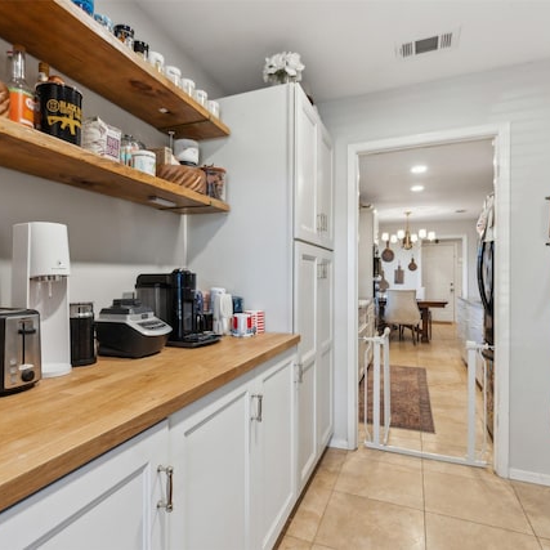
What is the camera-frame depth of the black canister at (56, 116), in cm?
112.3
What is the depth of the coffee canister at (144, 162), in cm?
150.3
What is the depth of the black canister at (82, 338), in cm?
127.1
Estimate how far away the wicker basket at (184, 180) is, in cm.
172.8
